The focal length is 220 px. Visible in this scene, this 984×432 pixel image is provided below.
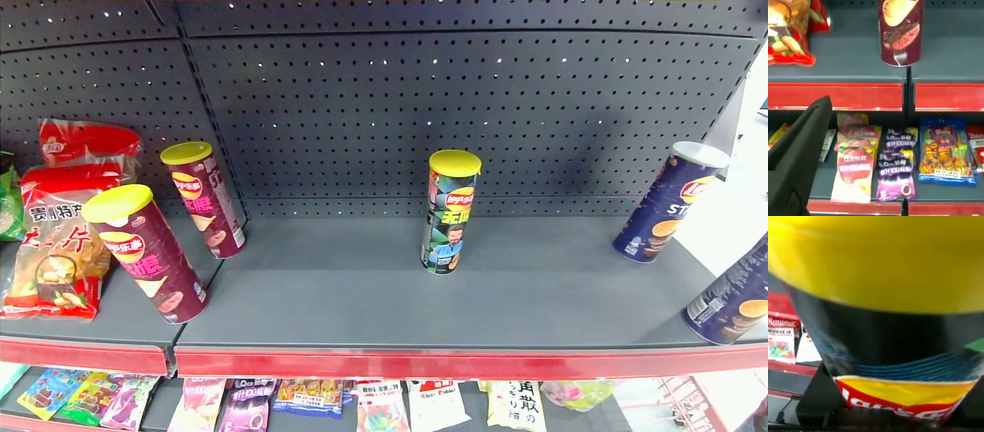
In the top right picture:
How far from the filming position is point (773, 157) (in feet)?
0.280

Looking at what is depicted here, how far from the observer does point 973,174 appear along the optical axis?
23.21 inches

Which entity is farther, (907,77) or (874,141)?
(874,141)

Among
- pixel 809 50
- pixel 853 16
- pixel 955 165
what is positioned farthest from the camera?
pixel 955 165

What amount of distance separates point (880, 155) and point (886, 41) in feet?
1.448

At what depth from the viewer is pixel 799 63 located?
0.361 meters

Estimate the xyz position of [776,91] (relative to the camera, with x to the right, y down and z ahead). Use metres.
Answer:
(-0.145, -0.023, 0.339)

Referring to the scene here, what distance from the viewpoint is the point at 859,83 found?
312 millimetres

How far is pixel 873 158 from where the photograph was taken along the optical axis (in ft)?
2.131

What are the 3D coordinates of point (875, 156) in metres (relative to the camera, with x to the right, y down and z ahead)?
(0.001, 0.151, 0.672)

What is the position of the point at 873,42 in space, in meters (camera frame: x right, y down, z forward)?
(-0.003, -0.117, 0.397)

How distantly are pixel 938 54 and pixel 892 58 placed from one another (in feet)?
0.275

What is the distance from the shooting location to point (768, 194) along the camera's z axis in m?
0.069

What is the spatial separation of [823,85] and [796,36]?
10.3 cm

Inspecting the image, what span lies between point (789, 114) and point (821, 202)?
37.4cm

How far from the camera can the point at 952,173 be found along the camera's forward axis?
0.595m

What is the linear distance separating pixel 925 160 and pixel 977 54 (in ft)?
1.234

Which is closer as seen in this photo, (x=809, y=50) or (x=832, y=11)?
(x=809, y=50)

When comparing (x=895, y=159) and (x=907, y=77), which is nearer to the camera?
(x=907, y=77)

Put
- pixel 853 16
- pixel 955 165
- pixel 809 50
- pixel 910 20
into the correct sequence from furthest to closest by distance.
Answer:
1. pixel 955 165
2. pixel 853 16
3. pixel 809 50
4. pixel 910 20

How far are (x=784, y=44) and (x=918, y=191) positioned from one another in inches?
19.03

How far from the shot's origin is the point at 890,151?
68.6 centimetres

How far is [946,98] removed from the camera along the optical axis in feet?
0.983
